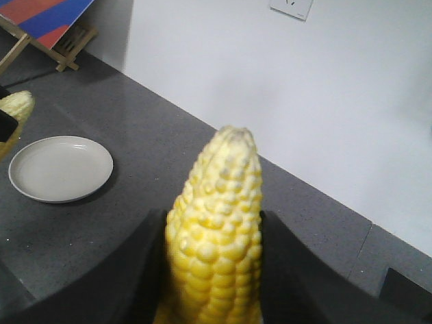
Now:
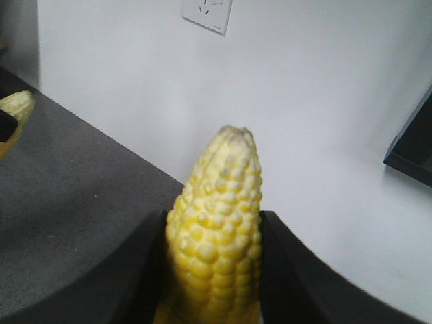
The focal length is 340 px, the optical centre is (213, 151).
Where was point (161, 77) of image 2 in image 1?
[243, 57]
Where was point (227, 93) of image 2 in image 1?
[302, 69]
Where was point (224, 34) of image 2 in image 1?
[304, 20]
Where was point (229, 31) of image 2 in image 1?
[309, 18]
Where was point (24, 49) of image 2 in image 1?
[113, 36]
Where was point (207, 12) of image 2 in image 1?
[292, 3]
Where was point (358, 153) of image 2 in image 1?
[414, 114]
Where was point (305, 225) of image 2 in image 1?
[362, 178]
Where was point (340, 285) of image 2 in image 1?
on the gripper
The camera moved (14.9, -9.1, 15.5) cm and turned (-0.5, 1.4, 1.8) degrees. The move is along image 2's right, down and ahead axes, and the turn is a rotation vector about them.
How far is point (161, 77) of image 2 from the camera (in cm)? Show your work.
Same point in image 1: (243, 57)
Lens distortion: small
With the camera's turn undone = (243, 57) rotated by (0.5, -1.4, -1.8) degrees = (232, 53)
Disparity in x = 232 − 161 = 71 px
Pixels from centre = 232 − 213 = 19 px
Depth = (focal length × move right − pixels from centre × move ahead) / disparity = (340 × 14.9 − 19 × 15.5) / 71 = (5066 − 294.5) / 71 = 4771.5 / 71 = 67.2 cm
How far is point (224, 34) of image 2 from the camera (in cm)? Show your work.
Same point in image 1: (304, 20)
Lens distortion: small
With the camera's turn undone = (304, 20) rotated by (0.5, -1.4, -1.8) degrees = (291, 15)
Disparity in x = 291 − 224 = 67 px
Pixels from centre = 291 − 213 = 78 px
Depth = (focal length × move right − pixels from centre × move ahead) / disparity = (340 × 14.9 − 78 × 15.5) / 67 = (5066 − 1209) / 67 = 3857 / 67 = 57.6 cm
